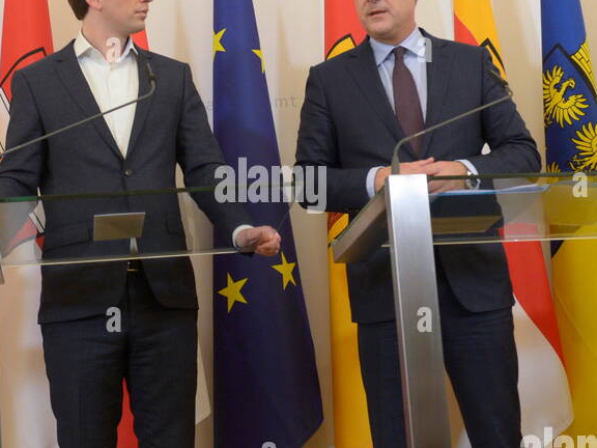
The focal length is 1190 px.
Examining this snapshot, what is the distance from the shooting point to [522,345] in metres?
3.68

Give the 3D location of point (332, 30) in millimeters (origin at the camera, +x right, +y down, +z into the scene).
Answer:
(107, -617, 3798)

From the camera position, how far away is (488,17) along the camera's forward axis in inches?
154

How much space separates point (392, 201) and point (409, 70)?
41.8 inches

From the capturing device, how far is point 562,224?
7.70ft

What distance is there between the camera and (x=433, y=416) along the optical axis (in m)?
2.03

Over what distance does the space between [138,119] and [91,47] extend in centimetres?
28

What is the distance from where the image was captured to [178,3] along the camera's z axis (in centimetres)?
395

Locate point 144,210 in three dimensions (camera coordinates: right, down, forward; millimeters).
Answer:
(-264, -24, 2024)

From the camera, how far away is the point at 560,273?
3758mm

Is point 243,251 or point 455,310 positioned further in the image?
point 455,310

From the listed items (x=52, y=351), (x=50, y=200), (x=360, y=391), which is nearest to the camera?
(x=50, y=200)

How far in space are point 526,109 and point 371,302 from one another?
1.43 metres

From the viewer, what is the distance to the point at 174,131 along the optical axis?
3001mm

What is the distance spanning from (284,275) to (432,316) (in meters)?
1.57

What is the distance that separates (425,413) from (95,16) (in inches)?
60.7

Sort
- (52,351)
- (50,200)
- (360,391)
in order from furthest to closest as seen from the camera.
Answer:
(360,391) > (52,351) > (50,200)

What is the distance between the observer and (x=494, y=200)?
213cm

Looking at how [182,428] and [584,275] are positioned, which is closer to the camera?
[182,428]

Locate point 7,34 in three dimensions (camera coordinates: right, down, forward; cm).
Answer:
(-91, -59, 368)

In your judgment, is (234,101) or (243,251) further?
(234,101)

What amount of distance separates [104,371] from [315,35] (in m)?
1.66

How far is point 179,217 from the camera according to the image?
6.79 feet
